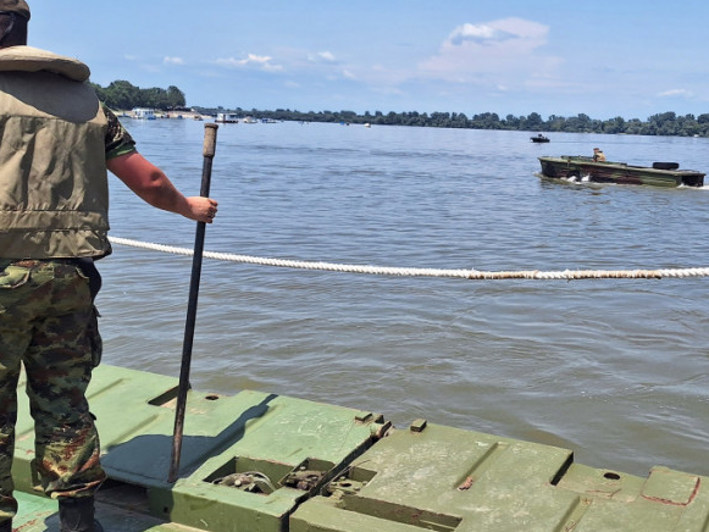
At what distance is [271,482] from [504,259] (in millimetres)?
11622

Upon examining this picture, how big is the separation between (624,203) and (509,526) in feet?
84.1

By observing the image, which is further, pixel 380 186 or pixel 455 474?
pixel 380 186

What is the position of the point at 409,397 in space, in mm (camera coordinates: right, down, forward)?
(480, 1142, 7001)

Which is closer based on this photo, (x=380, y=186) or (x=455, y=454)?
(x=455, y=454)

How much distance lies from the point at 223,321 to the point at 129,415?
559 centimetres

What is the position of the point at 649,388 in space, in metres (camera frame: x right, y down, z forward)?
(2.66, 1.11, 7.06)

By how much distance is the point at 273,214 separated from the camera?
20.7 meters

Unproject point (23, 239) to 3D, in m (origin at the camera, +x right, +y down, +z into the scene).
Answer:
(-1.00, -0.08, 2.59)

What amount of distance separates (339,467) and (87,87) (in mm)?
1707

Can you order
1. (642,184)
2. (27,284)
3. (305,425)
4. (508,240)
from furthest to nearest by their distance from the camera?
(642,184) > (508,240) > (305,425) > (27,284)

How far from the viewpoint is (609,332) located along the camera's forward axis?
894 centimetres

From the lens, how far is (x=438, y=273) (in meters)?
4.51

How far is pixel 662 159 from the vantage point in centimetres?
7449

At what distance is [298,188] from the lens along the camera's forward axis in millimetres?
29017

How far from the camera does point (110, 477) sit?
3.32m

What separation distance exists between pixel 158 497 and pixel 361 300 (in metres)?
7.45

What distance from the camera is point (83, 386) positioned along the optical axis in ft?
9.33

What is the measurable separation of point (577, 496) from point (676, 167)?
3284 cm

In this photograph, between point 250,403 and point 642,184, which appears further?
point 642,184

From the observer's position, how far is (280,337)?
28.6ft

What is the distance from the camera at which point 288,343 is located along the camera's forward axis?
8.52 metres

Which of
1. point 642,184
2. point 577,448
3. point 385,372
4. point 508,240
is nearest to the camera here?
point 577,448
